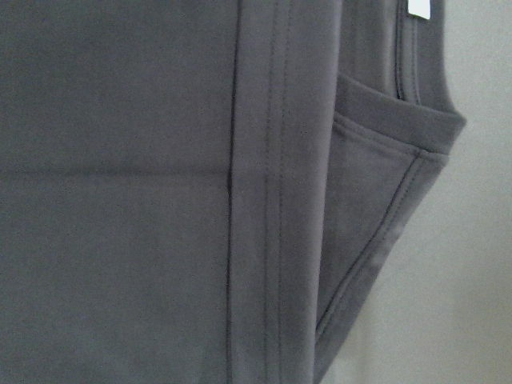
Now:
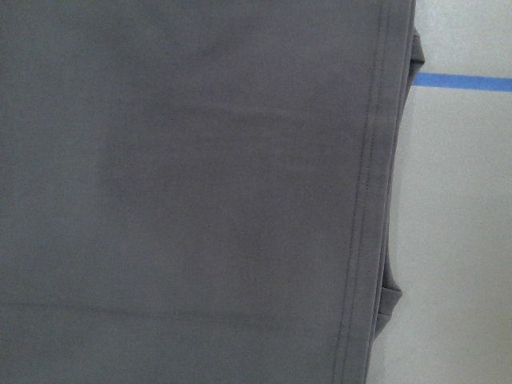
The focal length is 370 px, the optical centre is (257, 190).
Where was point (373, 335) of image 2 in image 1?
[421, 191]
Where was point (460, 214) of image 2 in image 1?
out of view
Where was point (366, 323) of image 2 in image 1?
[412, 172]
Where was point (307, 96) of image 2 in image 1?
out of view
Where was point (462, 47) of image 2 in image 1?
out of view
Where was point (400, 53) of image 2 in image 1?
out of view
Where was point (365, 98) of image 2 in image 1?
out of view
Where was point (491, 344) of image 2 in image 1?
out of view
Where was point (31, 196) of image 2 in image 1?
out of view
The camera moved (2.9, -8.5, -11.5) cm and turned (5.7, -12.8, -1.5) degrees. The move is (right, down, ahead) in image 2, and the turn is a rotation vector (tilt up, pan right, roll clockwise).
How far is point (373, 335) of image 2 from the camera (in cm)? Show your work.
Match in image 1: (421, 191)
Lens distortion: small
With the camera's turn undone = (421, 191) rotated by (-5.7, 12.8, 1.5) degrees = (534, 237)
Shift in x = 534 - 373 = 161 px
Pixels from centre = 534 - 257 = 277 px
Depth = (focal length × move right - pixels from centre × move ahead) / shift = (370 × 2.9 - 277 × (-11.5)) / 161 = (1073 - (-3185.5)) / 161 = 4258.5 / 161 = 26.5 cm
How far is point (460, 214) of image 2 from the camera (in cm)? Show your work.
Match in image 1: out of view, so can't triangulate
Estimated depth ≈ 26.4 cm
